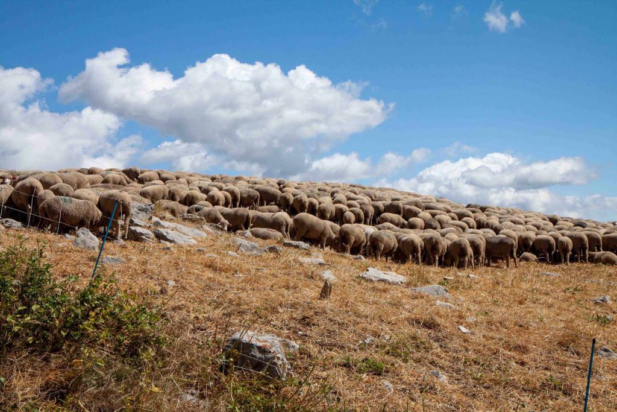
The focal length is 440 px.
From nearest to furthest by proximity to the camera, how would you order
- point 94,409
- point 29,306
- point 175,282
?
point 94,409, point 29,306, point 175,282

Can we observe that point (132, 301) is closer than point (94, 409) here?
No

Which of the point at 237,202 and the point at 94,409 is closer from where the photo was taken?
the point at 94,409

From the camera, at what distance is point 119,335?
16.9ft

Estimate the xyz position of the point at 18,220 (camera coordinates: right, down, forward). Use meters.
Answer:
(-8.97, 0.45, 13.64)

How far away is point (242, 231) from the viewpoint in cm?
1706

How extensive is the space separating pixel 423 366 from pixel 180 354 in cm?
336

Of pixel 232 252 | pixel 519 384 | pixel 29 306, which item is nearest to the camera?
pixel 29 306

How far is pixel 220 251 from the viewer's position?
11.2m

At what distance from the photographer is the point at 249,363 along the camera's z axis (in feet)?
16.9

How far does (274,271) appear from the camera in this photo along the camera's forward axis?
9922mm

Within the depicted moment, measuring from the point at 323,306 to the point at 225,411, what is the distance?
3.44 metres

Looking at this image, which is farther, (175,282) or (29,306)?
(175,282)

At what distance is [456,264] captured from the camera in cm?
1856

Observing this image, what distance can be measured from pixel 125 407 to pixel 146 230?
25.6ft

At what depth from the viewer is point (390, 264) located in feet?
51.9

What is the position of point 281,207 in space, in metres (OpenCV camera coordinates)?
(-1.57, 0.11, 25.84)

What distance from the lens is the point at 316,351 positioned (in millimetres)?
6039

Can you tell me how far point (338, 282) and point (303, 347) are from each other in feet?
13.4

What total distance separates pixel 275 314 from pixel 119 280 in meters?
2.60

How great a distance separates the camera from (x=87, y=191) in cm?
1342

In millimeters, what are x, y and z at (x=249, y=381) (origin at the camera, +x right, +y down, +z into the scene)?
(-653, 1948, 4898)

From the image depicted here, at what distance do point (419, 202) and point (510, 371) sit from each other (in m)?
25.7
